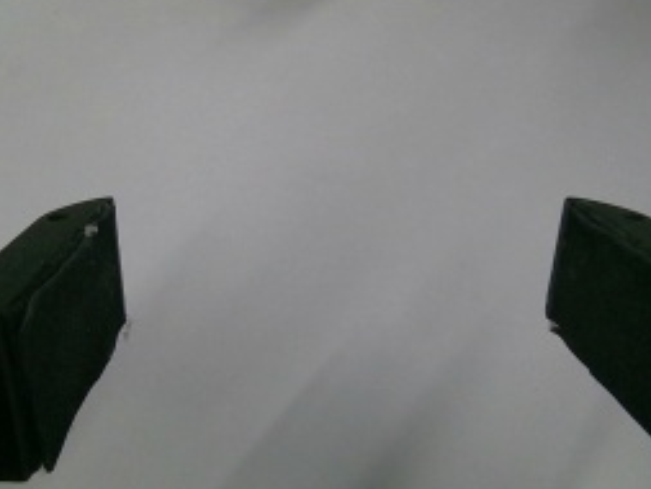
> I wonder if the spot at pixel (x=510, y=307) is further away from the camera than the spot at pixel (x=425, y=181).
no
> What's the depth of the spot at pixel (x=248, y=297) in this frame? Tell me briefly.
Maybe 16 centimetres.
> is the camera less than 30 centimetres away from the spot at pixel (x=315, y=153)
yes
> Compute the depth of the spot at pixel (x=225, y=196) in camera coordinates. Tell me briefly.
Looks like 18 centimetres.
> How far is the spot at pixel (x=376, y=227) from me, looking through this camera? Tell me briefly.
17 centimetres from the camera.
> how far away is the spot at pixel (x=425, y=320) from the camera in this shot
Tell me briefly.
Looks like 16 centimetres.
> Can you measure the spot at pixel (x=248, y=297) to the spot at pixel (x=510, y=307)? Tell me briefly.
Close to 7 centimetres.
